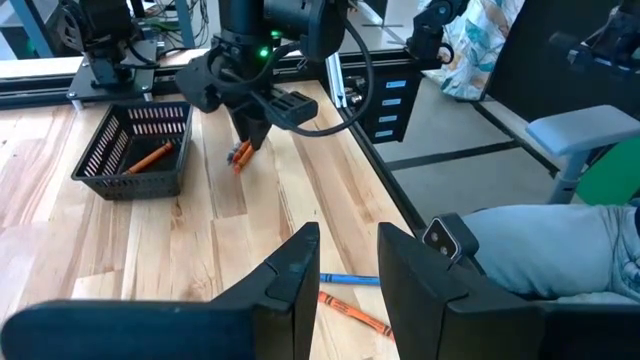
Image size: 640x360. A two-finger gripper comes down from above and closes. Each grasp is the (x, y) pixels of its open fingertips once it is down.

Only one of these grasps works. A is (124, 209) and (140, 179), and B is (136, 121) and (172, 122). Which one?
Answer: A

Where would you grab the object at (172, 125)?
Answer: [[176, 148], [207, 144]]

